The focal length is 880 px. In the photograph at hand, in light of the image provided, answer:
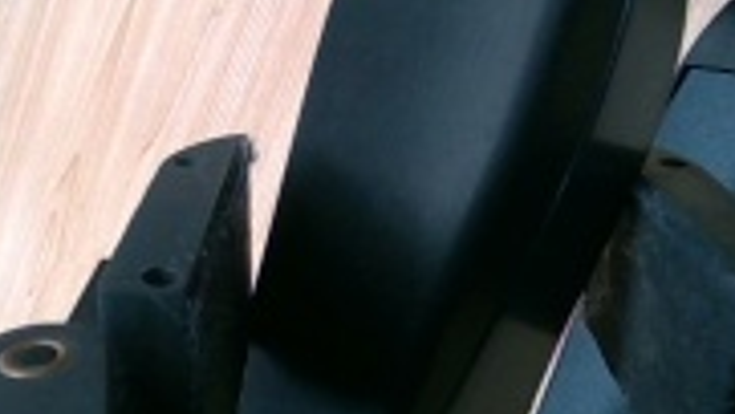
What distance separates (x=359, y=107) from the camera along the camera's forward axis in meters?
0.08

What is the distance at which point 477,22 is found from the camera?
0.07 metres

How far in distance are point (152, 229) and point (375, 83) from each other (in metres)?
0.03

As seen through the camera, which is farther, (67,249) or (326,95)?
(67,249)

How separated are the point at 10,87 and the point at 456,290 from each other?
39.6 cm

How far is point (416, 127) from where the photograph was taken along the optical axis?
75mm

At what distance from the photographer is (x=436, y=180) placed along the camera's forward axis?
0.241ft

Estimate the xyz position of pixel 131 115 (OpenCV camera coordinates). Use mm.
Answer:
(-90, -35, 331)

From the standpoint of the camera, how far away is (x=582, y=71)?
69 millimetres

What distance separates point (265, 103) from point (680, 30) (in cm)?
20.7

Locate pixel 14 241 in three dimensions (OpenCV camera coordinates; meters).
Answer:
(-0.156, 0.015, 0.382)

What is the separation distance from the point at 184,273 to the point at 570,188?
33mm

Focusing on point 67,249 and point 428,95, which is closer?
point 428,95

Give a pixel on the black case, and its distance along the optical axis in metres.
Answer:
[444,140], 0.073 metres

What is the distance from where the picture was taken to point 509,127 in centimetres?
7.0

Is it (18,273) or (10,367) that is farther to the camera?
(18,273)

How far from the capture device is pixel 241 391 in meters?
0.09

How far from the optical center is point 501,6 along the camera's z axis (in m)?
0.07
